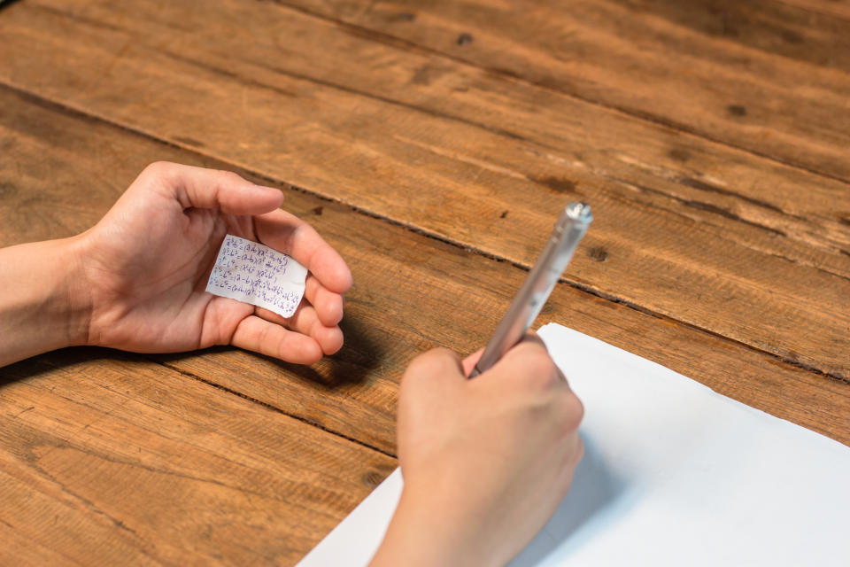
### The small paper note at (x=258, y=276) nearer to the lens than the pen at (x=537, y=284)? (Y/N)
N

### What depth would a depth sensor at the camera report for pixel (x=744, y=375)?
The image puts pixel (x=744, y=375) at a depth of 58.6 centimeters.

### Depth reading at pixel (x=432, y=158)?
The range from the camera to pixel (x=432, y=158) is 69.1 centimeters.

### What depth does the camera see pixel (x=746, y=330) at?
Pixel (x=746, y=330) has a depth from the camera of 60.5 centimeters.

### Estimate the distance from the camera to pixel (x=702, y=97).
Pixel (x=702, y=97) has a depth from the camera of 74.9 centimeters.

